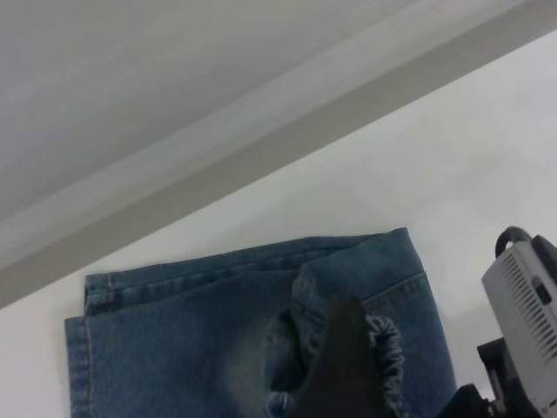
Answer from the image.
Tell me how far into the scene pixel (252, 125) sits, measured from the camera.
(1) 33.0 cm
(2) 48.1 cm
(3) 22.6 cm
2

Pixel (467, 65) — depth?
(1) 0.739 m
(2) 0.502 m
2

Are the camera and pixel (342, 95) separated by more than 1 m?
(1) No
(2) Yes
1

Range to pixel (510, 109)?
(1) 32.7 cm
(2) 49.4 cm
2

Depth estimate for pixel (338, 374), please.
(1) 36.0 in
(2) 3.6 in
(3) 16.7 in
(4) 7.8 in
2

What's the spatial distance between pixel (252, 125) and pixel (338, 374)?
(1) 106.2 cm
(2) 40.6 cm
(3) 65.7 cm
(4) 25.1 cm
2

